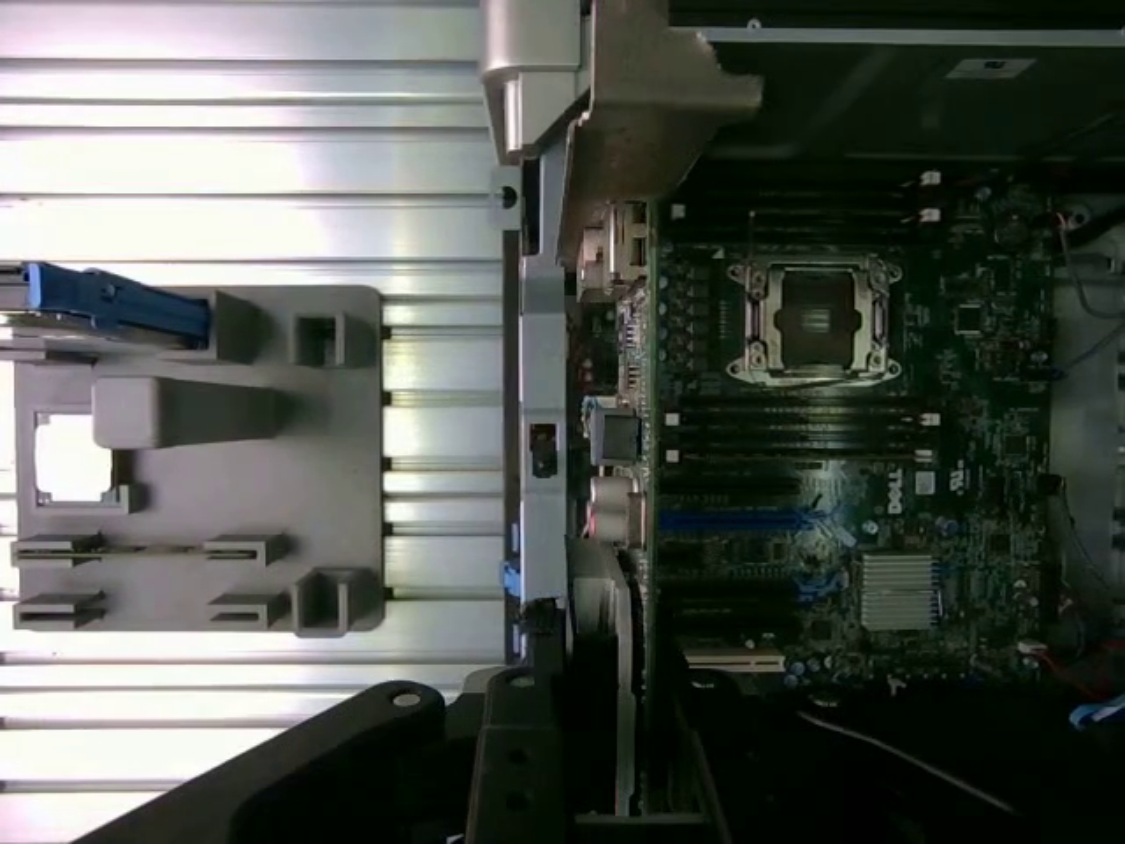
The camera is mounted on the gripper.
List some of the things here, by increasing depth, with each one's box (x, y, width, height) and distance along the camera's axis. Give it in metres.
1. blue plastic part: [503, 566, 19, 34], 0.284 m
2. blue plastic part: [23, 264, 188, 84], 0.287 m
3. silver heatsink: [860, 552, 77, 79], 0.399 m
4. green computer motherboard: [621, 186, 437, 502], 0.399 m
5. blue plastic part: [657, 510, 173, 23], 0.400 m
6. blue plastic part: [795, 571, 51, 34], 0.403 m

